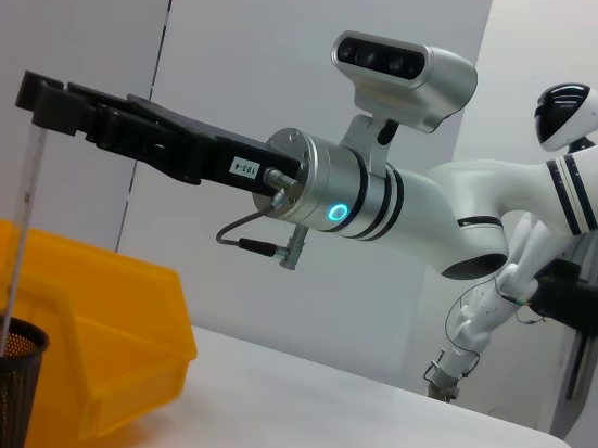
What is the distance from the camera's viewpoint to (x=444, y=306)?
2515 mm

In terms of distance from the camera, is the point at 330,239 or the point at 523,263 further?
the point at 523,263

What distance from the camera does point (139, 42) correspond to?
81.6 centimetres

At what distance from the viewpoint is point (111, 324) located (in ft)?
1.82

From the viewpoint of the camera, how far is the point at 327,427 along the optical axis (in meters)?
0.62

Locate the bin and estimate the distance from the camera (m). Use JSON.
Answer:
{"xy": [121, 332], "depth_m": 0.549}

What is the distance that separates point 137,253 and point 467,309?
1.41m

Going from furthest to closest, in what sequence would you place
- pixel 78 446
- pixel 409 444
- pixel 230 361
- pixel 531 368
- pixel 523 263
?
pixel 531 368 > pixel 523 263 > pixel 230 361 > pixel 409 444 > pixel 78 446

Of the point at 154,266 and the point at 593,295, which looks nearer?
the point at 154,266

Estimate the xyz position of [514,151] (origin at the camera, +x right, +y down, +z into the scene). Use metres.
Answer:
(0.798, -0.270, 2.458)

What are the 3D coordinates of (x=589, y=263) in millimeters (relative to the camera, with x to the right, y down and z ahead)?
(894, 120, 2055)

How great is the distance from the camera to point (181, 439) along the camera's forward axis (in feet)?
1.72

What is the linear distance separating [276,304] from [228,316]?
66 mm

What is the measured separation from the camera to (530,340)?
2.51 meters

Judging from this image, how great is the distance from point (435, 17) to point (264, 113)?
241 mm

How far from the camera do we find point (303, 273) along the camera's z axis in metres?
0.85

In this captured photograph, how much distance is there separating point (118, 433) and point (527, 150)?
2.22 meters

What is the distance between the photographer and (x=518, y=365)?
8.290 ft
